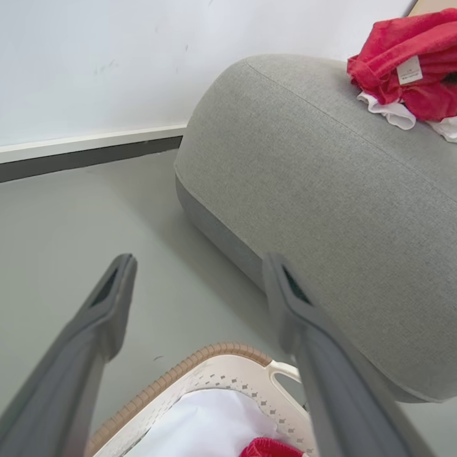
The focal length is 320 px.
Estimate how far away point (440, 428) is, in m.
0.515
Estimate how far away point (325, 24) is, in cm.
93.4
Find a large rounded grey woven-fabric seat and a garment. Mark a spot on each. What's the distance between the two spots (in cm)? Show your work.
Large rounded grey woven-fabric seat: at (412, 221), depth ≈ 35.4 cm
Garment: at (446, 37), depth ≈ 33.5 cm
Difference in the image plane ≈ 21.0 cm
Depth difference = 35.4 − 33.5 = 1.9 cm
Distance = √(difference in the image plane² + depth difference²) = √(21.0² + 1.9²) = 21.1 cm
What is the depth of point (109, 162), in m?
0.716
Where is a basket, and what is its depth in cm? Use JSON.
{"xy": [227, 365], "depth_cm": 32.2}
